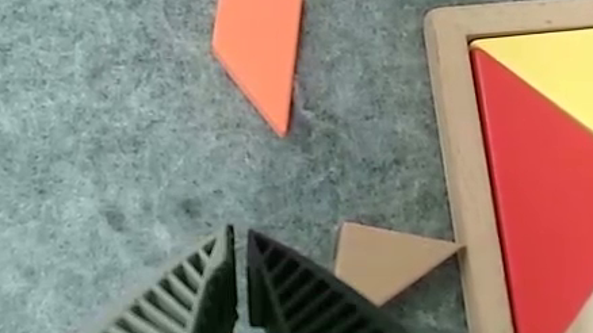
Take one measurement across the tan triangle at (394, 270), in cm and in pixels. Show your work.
Real size ~ 1.8 cm
Opposite edges: (389, 299), (401, 232)
Size in the image = sqrt((401 - 389)**2 + (299 - 232)**2) = 68 px
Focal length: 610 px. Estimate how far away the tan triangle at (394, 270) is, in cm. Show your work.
Distance = focal length * real size / size in the image = 610 * 1.8 / 68 = 16.1 cm
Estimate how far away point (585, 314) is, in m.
0.174
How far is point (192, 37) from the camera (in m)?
0.185
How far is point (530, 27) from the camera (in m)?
0.182
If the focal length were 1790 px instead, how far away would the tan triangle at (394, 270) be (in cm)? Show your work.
Distance = focal length * real size / size in the image = 1790 * 1.8 / 68 = 47.4 cm
